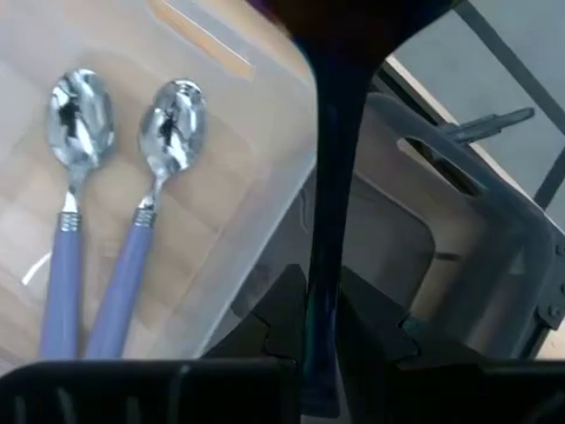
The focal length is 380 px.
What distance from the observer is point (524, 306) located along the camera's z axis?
275 mm

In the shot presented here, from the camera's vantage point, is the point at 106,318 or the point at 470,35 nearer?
the point at 106,318

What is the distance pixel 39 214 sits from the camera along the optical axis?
208 millimetres

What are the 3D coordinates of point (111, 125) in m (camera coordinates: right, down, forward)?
(-0.094, -0.048, 0.211)

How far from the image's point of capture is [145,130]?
0.210 meters

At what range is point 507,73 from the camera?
4.319ft

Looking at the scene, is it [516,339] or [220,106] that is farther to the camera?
[516,339]

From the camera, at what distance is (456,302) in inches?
10.82

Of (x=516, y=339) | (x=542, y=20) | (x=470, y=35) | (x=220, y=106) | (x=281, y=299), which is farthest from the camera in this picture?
(x=542, y=20)

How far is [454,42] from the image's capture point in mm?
1262

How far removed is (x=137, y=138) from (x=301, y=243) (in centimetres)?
11.9

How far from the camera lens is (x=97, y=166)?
0.210 metres

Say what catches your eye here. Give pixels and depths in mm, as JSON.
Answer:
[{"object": "dark slim spoon", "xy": [332, 177], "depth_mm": 82}]

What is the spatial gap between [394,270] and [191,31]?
207 millimetres

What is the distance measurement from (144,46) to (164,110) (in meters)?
0.053

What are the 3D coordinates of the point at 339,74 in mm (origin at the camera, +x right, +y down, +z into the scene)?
(12, -28, 77)

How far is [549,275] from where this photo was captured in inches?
10.83

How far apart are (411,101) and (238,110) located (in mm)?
133
